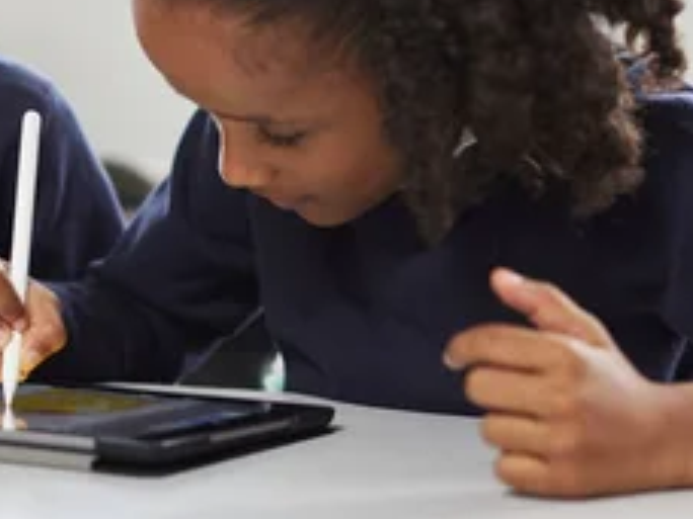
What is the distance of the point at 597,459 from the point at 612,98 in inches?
9.7

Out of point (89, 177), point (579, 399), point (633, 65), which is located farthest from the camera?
point (89, 177)

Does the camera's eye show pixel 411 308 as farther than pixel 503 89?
Yes

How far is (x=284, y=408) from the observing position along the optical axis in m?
1.24

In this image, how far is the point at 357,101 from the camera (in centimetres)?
123

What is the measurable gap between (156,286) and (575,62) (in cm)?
49

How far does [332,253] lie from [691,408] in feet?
1.41

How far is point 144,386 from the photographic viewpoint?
1460mm

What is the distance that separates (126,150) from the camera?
4386 millimetres

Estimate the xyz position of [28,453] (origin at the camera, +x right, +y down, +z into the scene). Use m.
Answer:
(-0.17, 0.10, 1.12)

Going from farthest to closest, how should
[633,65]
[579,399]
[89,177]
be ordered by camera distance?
[89,177] → [633,65] → [579,399]

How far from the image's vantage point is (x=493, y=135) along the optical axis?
1.19 meters

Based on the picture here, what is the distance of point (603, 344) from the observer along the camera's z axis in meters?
1.08

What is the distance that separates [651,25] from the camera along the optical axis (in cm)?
122

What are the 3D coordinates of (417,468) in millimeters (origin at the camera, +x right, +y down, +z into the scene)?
(38, 113, 1147)

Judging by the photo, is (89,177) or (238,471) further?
(89,177)

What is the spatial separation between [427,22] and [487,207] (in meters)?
0.23

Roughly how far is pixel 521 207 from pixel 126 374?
350mm

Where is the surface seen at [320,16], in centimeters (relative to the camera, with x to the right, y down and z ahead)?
(-1, -14, 121)

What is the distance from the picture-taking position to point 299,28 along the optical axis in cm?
120

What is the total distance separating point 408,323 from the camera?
141 cm

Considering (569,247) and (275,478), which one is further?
(569,247)

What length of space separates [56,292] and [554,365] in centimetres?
57
